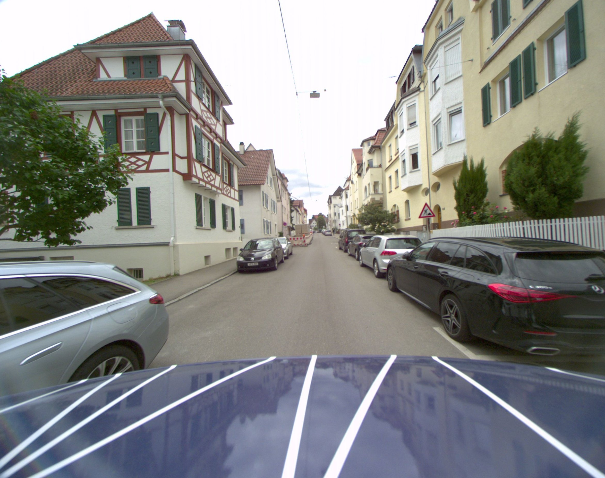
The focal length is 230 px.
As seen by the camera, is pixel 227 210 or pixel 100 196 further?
pixel 227 210

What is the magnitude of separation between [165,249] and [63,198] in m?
5.02

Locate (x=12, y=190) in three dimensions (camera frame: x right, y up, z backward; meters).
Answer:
(-5.41, 0.90, -4.69)

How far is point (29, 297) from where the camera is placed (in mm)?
1852

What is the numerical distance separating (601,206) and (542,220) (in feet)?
4.13

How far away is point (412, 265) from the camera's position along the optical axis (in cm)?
497

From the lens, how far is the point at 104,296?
240 centimetres

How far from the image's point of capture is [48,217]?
17.1 ft

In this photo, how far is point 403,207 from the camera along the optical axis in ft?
66.5

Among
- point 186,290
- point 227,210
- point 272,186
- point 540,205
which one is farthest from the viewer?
point 272,186

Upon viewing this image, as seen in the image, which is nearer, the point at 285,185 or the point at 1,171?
the point at 1,171

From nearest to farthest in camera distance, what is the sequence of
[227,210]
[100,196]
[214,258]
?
[100,196] → [214,258] → [227,210]

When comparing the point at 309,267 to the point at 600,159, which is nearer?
the point at 600,159

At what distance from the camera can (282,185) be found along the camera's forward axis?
38.9 metres

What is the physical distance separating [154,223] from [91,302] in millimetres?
8823

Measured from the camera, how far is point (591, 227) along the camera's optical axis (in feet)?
18.5

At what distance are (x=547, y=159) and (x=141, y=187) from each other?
13.9 m

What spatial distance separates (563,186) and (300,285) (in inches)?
300

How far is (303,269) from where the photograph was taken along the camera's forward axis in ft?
36.3

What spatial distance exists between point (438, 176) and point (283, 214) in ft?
92.1

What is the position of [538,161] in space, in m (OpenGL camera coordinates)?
(6.66, 2.18, -6.24)

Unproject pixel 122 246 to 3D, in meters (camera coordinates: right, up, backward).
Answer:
(-7.32, -0.30, -10.00)

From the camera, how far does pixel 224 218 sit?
14806 mm
